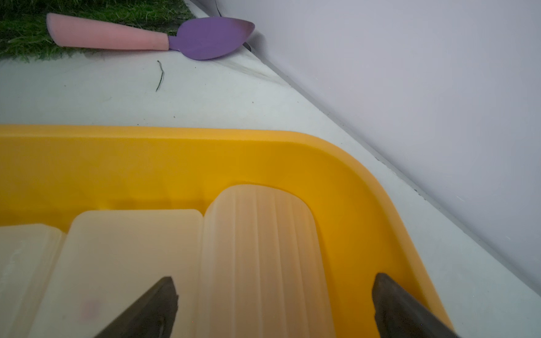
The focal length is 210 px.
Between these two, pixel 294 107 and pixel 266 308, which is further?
pixel 294 107

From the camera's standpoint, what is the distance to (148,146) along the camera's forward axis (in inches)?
4.35

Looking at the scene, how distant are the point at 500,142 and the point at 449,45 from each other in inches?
3.38

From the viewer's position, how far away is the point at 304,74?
0.930 ft

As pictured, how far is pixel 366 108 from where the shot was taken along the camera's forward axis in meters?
0.240

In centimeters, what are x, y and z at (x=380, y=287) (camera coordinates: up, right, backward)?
(-4.8, 4.8, -8.9)

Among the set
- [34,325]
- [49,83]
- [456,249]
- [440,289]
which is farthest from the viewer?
[49,83]

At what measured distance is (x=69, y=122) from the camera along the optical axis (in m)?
0.183

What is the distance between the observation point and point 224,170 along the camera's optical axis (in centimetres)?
13.1

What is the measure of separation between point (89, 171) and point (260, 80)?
19.9cm

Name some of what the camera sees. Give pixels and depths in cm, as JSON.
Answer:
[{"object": "ribbed frosted case", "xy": [261, 237], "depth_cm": 13.4}]

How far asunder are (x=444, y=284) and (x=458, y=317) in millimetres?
20

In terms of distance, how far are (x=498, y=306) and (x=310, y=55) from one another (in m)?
0.286

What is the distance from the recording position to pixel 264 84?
0.257 m

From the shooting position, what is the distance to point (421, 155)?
8.62 inches

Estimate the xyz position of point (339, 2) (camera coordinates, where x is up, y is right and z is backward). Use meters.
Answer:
(0.160, 0.071, -0.212)

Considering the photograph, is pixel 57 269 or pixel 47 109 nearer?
pixel 57 269

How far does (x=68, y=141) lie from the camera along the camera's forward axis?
102 millimetres
